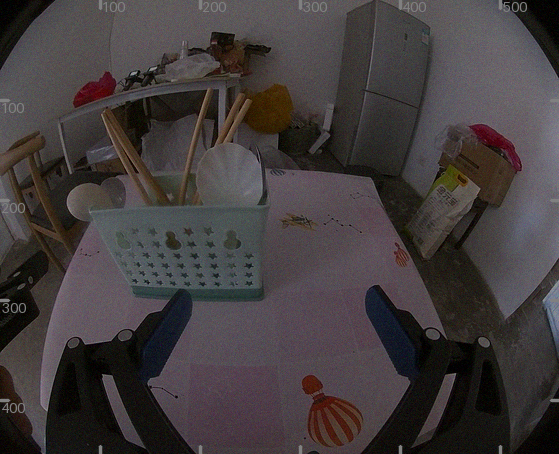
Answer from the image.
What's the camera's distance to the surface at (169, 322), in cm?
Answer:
~7.9 cm
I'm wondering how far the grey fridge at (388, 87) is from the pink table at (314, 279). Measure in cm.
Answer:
~173.3 cm
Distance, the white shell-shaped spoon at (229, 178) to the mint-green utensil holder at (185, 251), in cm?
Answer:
~8.3 cm
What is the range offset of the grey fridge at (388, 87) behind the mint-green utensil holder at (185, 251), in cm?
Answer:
~104.6 cm
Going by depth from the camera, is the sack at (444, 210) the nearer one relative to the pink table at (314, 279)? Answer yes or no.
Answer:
no
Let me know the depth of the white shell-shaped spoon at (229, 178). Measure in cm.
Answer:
~19.2 cm
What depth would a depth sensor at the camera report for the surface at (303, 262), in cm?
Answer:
~32.1 cm
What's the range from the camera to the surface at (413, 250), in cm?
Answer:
~107.9 cm
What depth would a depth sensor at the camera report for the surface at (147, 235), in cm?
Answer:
~17.8 cm
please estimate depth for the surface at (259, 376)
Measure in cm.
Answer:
~18.9 cm
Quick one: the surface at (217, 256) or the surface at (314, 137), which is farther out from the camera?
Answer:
the surface at (314, 137)
